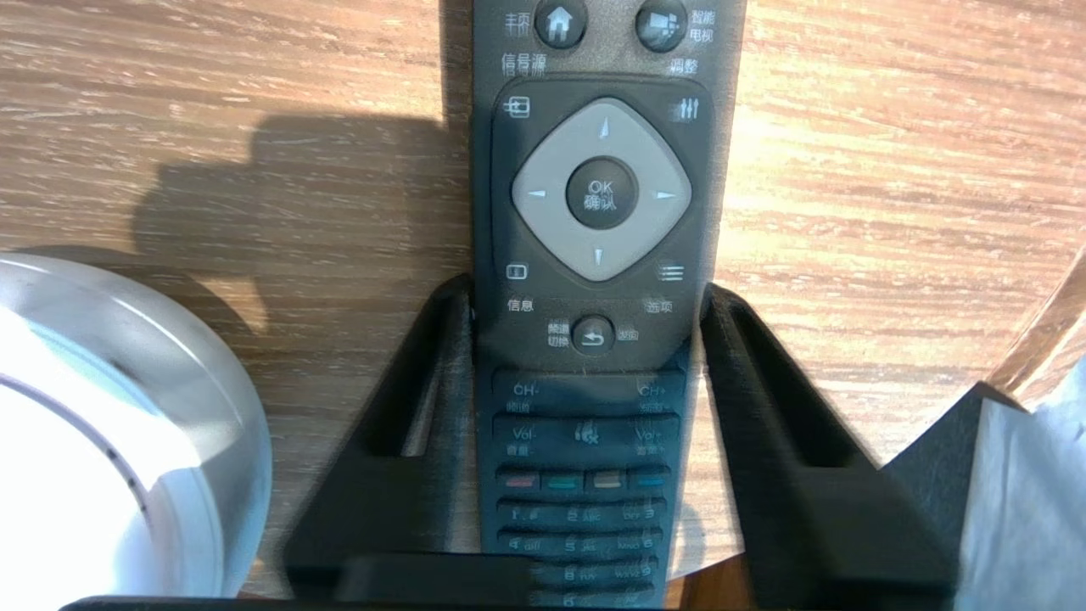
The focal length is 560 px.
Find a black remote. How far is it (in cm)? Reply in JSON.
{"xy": [601, 124], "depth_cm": 9.0}
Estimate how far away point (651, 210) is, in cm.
9.4
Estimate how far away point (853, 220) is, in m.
0.146
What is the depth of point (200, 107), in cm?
11.4
